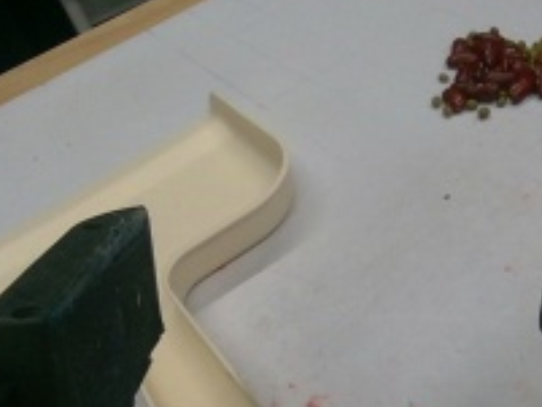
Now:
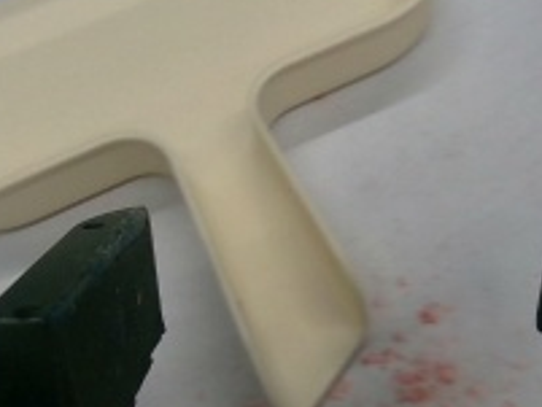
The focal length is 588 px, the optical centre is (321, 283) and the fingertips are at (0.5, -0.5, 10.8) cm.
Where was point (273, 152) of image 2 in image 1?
[185, 315]
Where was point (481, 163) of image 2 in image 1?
[340, 289]
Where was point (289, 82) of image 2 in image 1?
[195, 261]
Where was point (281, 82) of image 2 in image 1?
[188, 262]
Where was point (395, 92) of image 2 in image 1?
[276, 253]
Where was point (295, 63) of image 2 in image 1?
[196, 246]
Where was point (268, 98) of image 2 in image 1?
[179, 276]
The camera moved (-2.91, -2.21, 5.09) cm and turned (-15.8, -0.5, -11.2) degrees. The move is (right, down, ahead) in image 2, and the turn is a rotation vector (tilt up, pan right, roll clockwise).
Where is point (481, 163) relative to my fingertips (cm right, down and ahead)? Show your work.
Match in image 1: (340, 289)
Lens distortion: small
Without the rotation = (340, 289) rotated by (15.8, 0.5, 11.2) degrees = (361, 128)
Parallax in x = 361 - 481 = -120 px
Pixels from centre = 361 - 321 = 40 px
Depth = (focal length × move right - pixels from centre × move ahead) / parallax = (588 × (-2.91) - 40 × 5.09) / (-120) = (-1711.08 - 203.6) / (-120) = -1914.68 / (-120) = 16.0 cm
Right of the camera = (x - centre x) × depth / focal length = (481 - 321) × 16.0 / 588 = 4.4 cm
Down from the camera = (y - centre y) × depth / focal length = (163 - 283) × 16.0 / 588 = -3.3 cm
From the fingertips = (right, down, depth) - fingertips = (4.4, -3.3, 16.0) - (0.5, -0.5, 10.8) = (3.9, -2.8, 5.2) cm
Between the fingers? no
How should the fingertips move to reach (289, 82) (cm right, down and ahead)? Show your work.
Match in image 1: (195, 261)
Lens distortion: small
Without the rotation = (195, 261) rotated by (15.8, 0.5, 11.2) degrees = (217, 68)
Parallax in x = 217 - 289 = -72 px
Pixels from centre = 217 - 321 = -104 px
Depth = (focal length × move right - pixels from centre × move ahead) / parallax = (588 × (-2.91) - (-104) × 5.09) / (-72) = (-1711.08 - (-529.36)) / (-72) = -1181.72 / (-72) = 16.4 cm
Right of the camera = (x - centre x) × depth / focal length = (289 - 321) × 16.4 / 588 = -0.9 cm
Down from the camera = (y - centre y) × depth / focal length = (82 - 283) × 16.4 / 588 = -5.6 cm
From the fingertips = (right, down, depth) - fingertips = (-0.9, -5.6, 16.4) - (0.5, -0.5, 10.8) = (-1.4, -5.1, 5.6) cm
Between the fingers? no
